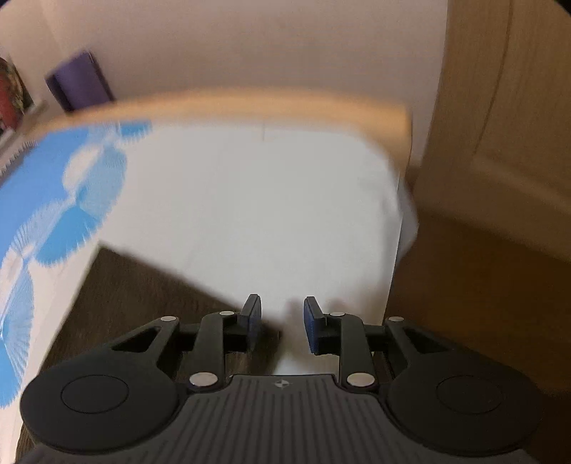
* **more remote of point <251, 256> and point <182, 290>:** Point <251, 256>.
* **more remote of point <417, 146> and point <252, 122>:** Point <417, 146>.
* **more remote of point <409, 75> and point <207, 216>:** Point <409, 75>.
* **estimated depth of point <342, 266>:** 23.8 centimeters.
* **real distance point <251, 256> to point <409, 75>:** 60.0 centimeters.
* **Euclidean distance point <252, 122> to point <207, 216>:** 15.6 centimeters.
